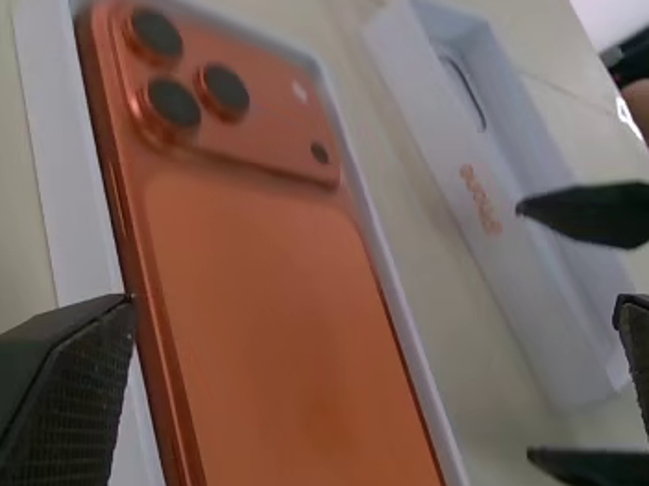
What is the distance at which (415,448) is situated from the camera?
7.09 inches

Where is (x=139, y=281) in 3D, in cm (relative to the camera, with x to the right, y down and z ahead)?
(-3.5, 0.7, 13.9)

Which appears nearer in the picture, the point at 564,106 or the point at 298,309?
the point at 298,309

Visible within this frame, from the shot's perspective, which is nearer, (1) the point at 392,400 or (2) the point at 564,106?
(1) the point at 392,400

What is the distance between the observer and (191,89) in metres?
0.17

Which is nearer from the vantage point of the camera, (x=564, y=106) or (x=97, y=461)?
(x=97, y=461)

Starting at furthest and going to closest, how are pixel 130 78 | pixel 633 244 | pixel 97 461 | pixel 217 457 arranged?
1. pixel 633 244
2. pixel 130 78
3. pixel 217 457
4. pixel 97 461

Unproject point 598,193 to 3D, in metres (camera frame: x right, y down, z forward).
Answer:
(0.090, -0.016, 0.240)

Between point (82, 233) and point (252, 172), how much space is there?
5.2 centimetres

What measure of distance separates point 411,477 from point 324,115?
0.11 metres

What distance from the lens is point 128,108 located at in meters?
0.16

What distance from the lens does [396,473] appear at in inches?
6.69

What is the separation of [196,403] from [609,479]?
0.13 meters

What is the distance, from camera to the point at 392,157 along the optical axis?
28.4 centimetres

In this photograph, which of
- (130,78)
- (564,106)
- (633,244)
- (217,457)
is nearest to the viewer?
(217,457)

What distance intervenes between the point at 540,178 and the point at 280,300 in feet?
0.78

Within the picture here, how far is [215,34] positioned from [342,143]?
0.05m

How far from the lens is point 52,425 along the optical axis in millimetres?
71

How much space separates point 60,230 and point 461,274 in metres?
0.17

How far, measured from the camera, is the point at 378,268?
0.20 meters

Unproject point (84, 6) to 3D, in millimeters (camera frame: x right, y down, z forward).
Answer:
(-57, -56, 172)

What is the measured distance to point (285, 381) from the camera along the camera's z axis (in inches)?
6.10

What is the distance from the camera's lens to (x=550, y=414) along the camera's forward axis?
0.28 m
